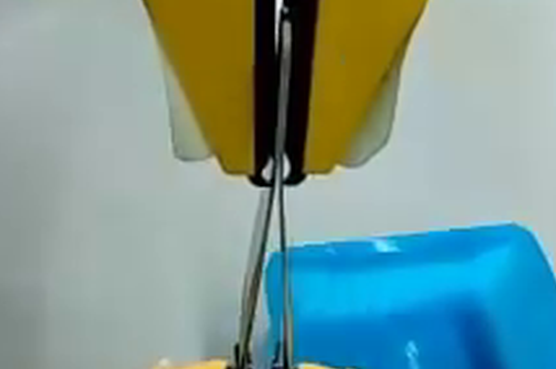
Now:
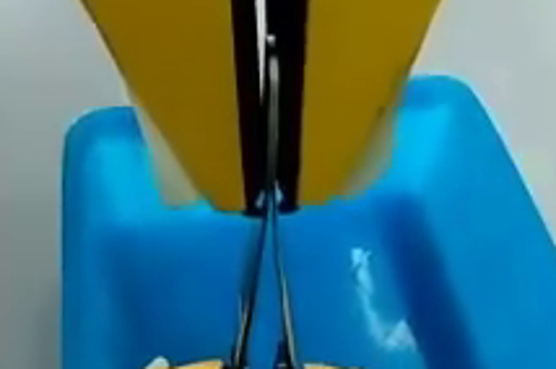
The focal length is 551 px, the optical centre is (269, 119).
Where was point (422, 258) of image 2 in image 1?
[485, 341]
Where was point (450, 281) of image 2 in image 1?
[506, 357]
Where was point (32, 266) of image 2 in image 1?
[200, 345]
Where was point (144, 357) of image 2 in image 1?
out of view
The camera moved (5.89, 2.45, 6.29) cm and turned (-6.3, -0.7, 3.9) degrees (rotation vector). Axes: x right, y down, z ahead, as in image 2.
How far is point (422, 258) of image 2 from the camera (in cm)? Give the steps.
Match in image 1: (485, 341)
Lens distortion: too large to triangulate
Depth ≈ 17.3 cm
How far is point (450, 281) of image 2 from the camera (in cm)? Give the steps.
Match in image 1: (506, 357)
Lens distortion: too large to triangulate
Depth ≈ 16.3 cm
